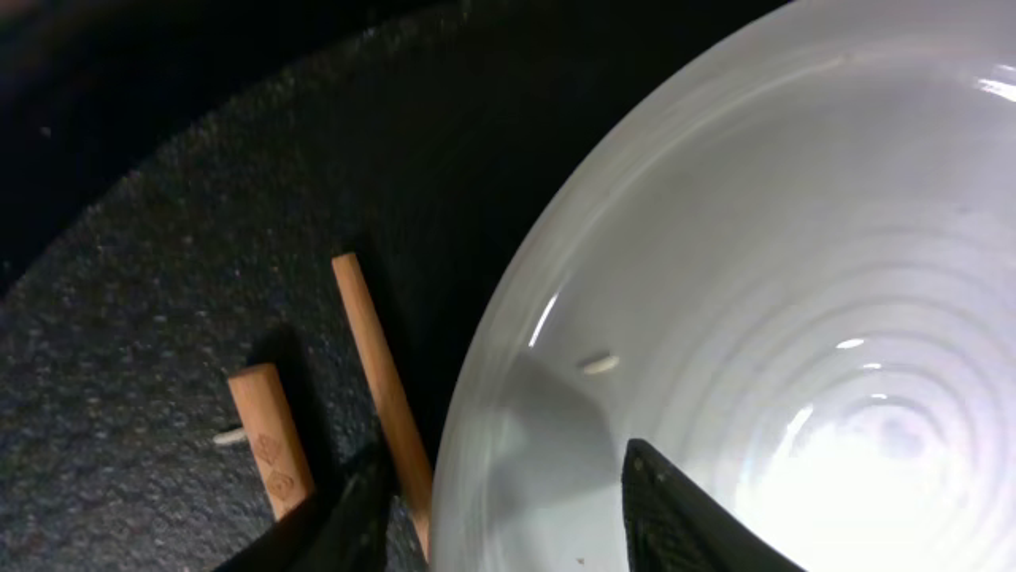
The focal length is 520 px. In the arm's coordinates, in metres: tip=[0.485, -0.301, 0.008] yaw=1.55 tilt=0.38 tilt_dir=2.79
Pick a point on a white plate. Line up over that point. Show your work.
White plate: at (767, 253)
Where the gripper would land: (503, 467)
Offset right in the picture ~ 0.050 m
Offset up in the picture ~ 0.040 m
Picture right, in the arm's axes = (cos(yaw), sin(yaw)) = (cos(1.55), sin(1.55)) = (0.021, 1.000)
Picture up, in the arm's axes = (-sin(yaw), cos(yaw)) = (-1.000, 0.021)
Move = offset right * picture right + offset up * picture up = 0.050 * (0.021, 1.000) + 0.040 * (-1.000, 0.021) = (-0.039, 0.051) m
New position = tip + move = (0.485, -0.301) + (-0.039, 0.051) = (0.446, -0.250) m
Length of the move = sqrt((-0.039)**2 + 0.051**2) = 0.064 m
Lined up before moving (within 0.02 m)? 0.064 >= 0.02, so no
